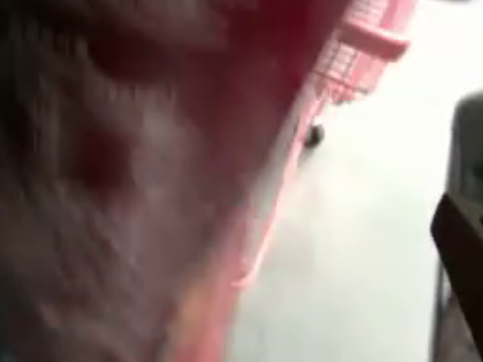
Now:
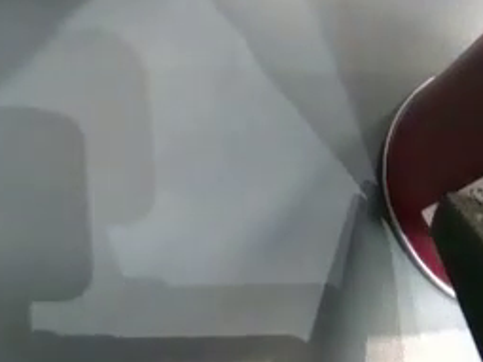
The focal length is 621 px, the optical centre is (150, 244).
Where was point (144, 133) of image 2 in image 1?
out of view
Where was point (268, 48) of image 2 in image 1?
out of view
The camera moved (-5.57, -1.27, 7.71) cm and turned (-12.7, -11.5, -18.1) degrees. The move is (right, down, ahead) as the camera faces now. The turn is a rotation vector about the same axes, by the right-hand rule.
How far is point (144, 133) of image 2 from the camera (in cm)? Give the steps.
In image 1: out of view, so can't triangulate
Depth by eye ~ 15.4 cm
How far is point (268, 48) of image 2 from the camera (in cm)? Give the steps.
In image 1: out of view, so can't triangulate
Depth by eye ~ 16.3 cm
